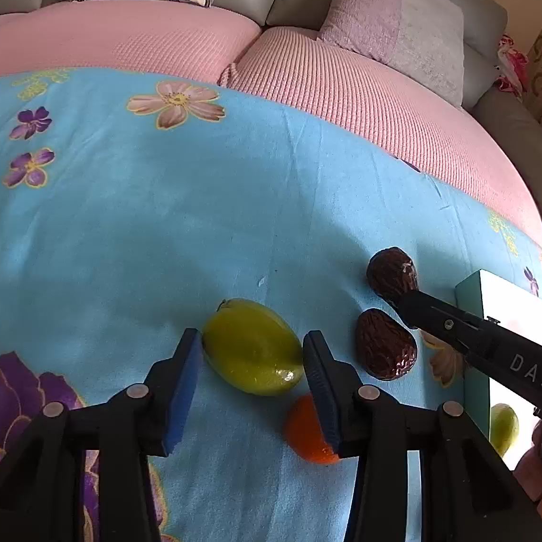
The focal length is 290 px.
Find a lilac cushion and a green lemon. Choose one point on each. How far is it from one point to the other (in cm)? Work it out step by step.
Lilac cushion: pixel (416, 43), depth ≈ 44.6 cm
Green lemon: pixel (250, 345), depth ≈ 11.5 cm
Offset in the image plane ≈ 65.3 cm
Depth offset = 44.6 - 11.5 = 33.1 cm
Total distance = √(offset in the image plane² + depth offset²) = √(65.3² + 33.1²) = 73.2 cm
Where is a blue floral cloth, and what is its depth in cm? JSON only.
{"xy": [77, 217], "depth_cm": 15.5}
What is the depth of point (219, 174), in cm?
19.9
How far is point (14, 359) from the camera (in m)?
0.10
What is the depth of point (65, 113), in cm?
19.3
